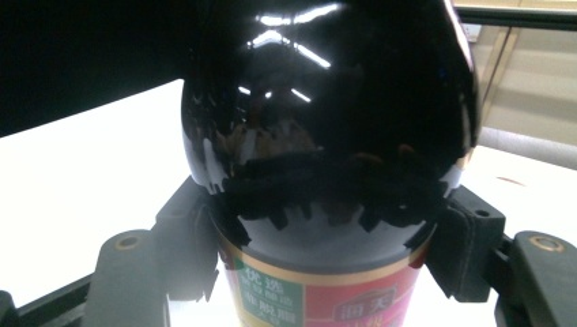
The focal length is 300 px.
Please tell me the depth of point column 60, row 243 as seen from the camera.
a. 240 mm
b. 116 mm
a
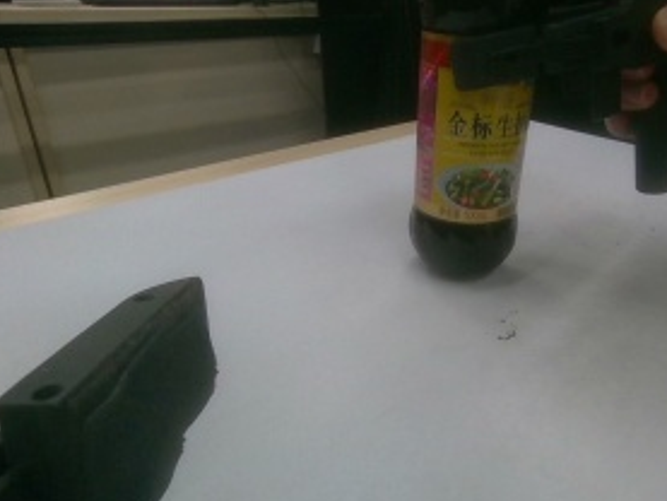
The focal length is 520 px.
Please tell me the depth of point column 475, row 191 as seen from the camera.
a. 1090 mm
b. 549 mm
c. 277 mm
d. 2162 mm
c
